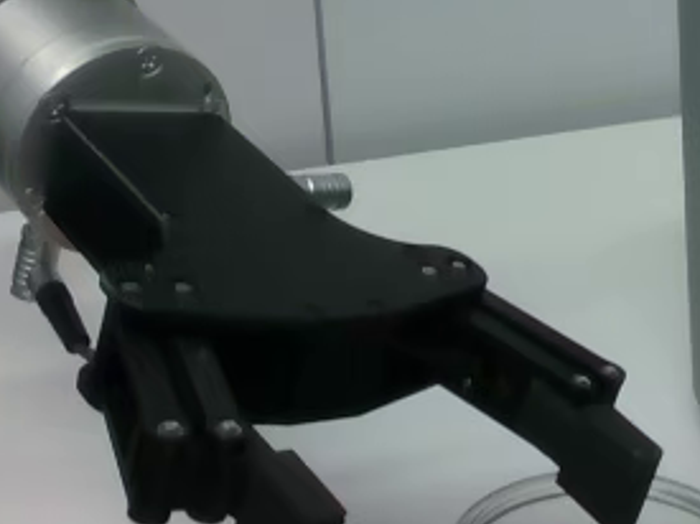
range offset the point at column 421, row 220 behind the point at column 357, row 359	37 cm
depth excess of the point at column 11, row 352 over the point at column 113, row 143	24 cm
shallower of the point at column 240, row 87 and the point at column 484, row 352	the point at column 484, row 352
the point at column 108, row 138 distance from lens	39 cm
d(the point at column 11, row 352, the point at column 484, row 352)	31 cm
